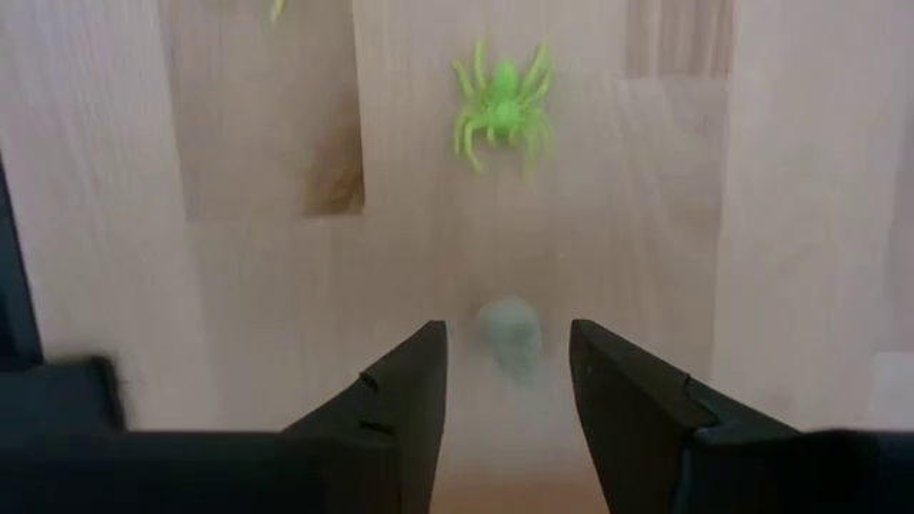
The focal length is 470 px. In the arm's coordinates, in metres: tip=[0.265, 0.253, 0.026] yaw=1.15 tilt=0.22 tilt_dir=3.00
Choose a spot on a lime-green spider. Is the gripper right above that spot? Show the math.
Lime-green spider: pixel (501, 99)
Going straight down, the gripper lands at: (505, 313)
Error right in the picture ≈ -0.002 m
Error up in the picture ≈ 0.057 m
Picture right, in the arm's axes = (cos(yaw), sin(yaw)) = (cos(1.15), sin(1.15)) = (0.408, 0.913)
Picture up, in the arm's axes = (-sin(yaw), cos(yaw)) = (-0.913, 0.408)
Move = error right · picture right + error up · picture up = -0.002 · (0.408, 0.913) + 0.057 · (-0.913, 0.408) = (-0.053, 0.021) m
Target = tip + move = (0.265, 0.253) + (-0.053, 0.021) = (0.212, 0.274) m
Distance to move = √((-0.053)² + 0.021²) = 0.057 m
Lined up (within 0.02 m)? 0.057 ≥ 0.02, so no
